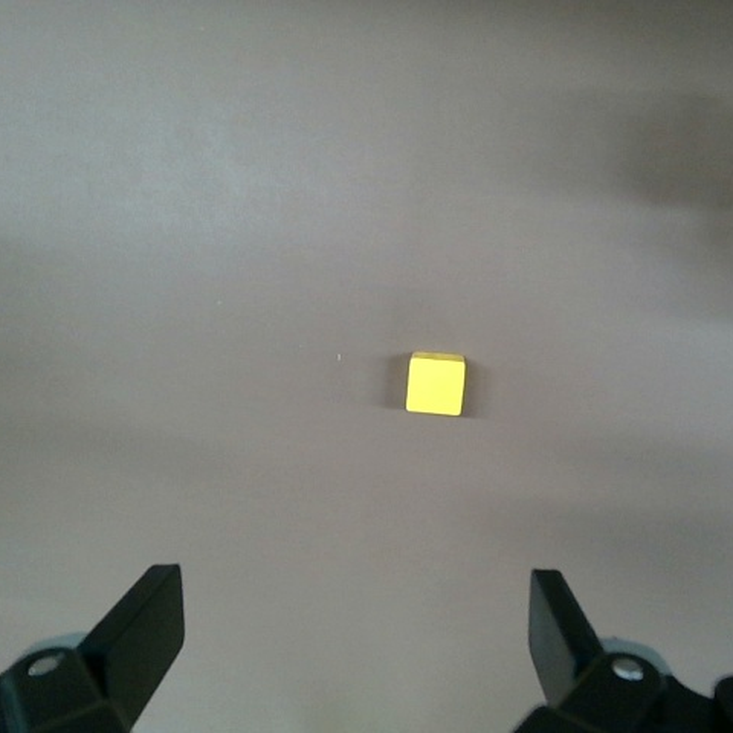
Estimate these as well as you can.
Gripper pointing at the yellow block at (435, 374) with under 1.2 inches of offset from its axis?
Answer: nope
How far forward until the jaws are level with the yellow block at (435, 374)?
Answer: Approximately 14.7 inches.
